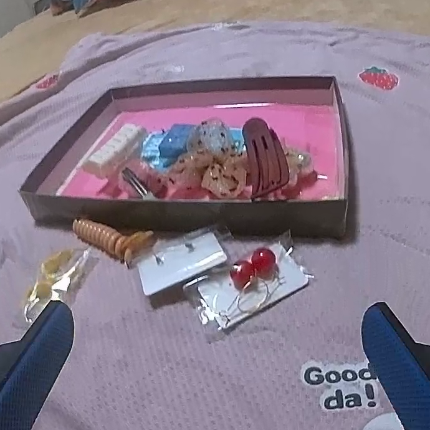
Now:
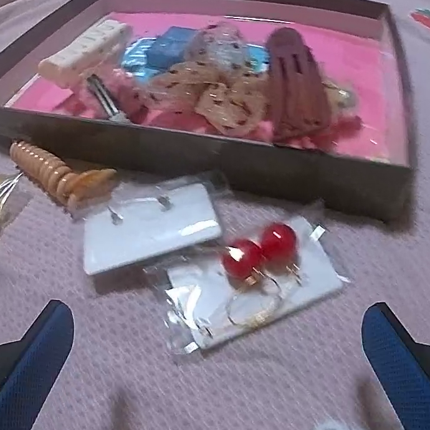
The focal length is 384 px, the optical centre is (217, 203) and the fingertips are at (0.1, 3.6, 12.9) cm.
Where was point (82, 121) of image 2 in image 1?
[122, 201]
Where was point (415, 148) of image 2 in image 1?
[354, 187]
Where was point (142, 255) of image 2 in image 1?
[179, 280]
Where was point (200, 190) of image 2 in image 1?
[211, 236]
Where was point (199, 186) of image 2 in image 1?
[210, 233]
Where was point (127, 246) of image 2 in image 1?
[168, 276]
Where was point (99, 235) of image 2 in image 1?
[149, 273]
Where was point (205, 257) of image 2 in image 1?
[220, 275]
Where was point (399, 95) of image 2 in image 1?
[343, 151]
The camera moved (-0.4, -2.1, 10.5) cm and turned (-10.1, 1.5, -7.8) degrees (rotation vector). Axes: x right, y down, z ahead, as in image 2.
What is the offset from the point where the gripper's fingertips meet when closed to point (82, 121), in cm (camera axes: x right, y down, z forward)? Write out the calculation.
Match in image 1: (122, 201)
Lens distortion: too large to triangulate
Depth by eye ≈ 19.6 cm
Right of the camera ≈ -7.3 cm
Down from the camera ≈ -4.5 cm
Offset = (right, down, depth) - fingertips = (-7.3, -4.5, 19.6) - (0.1, 3.6, 12.9) = (-7.4, -8.1, 6.7) cm
Between the fingers? no
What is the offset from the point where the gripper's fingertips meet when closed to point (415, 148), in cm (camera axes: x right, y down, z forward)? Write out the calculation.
Match in image 1: (354, 187)
Lens distortion: too large to triangulate
Depth by eye ≈ 17.7 cm
Right of the camera ≈ 10.2 cm
Down from the camera ≈ -2.8 cm
Offset = (right, down, depth) - fingertips = (10.2, -2.8, 17.7) - (0.1, 3.6, 12.9) = (10.1, -6.4, 4.8) cm
Between the fingers? no
